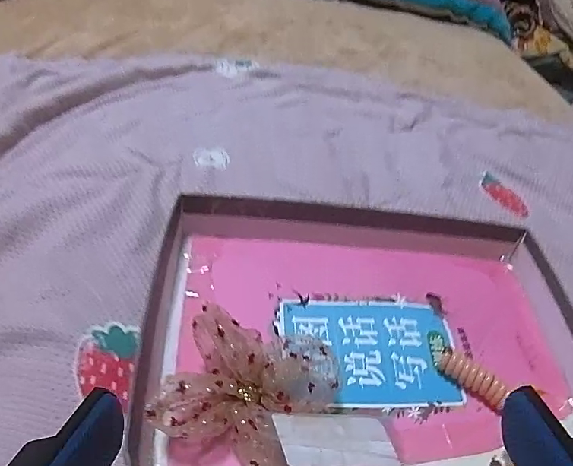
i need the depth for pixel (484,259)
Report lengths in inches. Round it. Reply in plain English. 15 inches or so.
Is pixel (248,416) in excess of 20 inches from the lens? nope
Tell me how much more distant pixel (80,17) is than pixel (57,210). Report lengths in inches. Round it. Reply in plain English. The gap is 17 inches.
